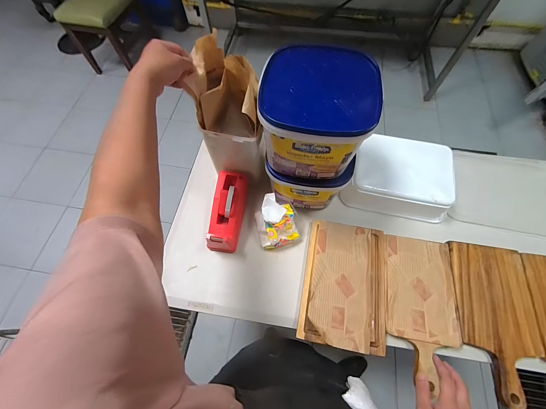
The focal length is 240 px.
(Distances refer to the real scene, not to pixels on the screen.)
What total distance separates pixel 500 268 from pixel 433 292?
20.2cm

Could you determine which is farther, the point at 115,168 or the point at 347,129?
the point at 347,129

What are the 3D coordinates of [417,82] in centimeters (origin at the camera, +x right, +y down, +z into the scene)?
(129.0, -108.9, 213.4)

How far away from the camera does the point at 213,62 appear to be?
19.51 inches

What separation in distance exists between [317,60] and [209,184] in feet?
1.466

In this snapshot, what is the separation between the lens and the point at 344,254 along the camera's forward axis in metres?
0.634

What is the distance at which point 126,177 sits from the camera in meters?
0.271

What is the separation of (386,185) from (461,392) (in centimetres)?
44.0

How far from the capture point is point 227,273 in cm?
63.8

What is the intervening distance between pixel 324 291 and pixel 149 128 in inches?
20.03

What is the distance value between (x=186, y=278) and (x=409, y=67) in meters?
2.640

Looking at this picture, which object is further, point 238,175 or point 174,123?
point 174,123

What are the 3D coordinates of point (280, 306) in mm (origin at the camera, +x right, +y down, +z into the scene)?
(20, 257, 599)

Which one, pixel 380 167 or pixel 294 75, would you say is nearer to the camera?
pixel 294 75

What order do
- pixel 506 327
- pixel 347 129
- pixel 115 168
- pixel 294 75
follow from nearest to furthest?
pixel 115 168, pixel 347 129, pixel 294 75, pixel 506 327

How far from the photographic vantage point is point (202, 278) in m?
0.632

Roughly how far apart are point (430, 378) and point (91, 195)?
0.698 m

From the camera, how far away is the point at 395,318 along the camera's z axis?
0.561 meters

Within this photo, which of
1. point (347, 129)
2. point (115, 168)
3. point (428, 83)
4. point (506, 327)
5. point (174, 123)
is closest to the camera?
point (115, 168)

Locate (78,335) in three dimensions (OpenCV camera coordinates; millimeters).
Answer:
(-124, 84, 152)

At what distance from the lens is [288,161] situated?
1.658ft

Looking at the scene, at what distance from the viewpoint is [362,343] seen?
21.11 inches

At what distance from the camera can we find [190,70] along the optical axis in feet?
1.420
